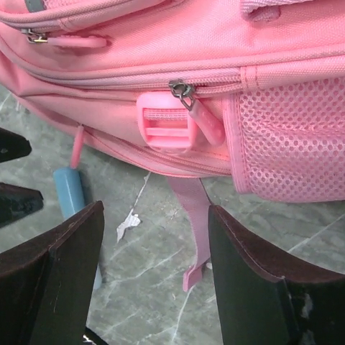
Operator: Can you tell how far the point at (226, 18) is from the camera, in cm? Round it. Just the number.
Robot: 14
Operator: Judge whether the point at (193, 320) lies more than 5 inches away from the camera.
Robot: yep
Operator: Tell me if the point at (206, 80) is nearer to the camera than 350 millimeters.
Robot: yep
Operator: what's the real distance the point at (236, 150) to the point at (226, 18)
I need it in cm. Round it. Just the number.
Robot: 7
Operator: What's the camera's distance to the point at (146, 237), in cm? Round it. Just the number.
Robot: 28
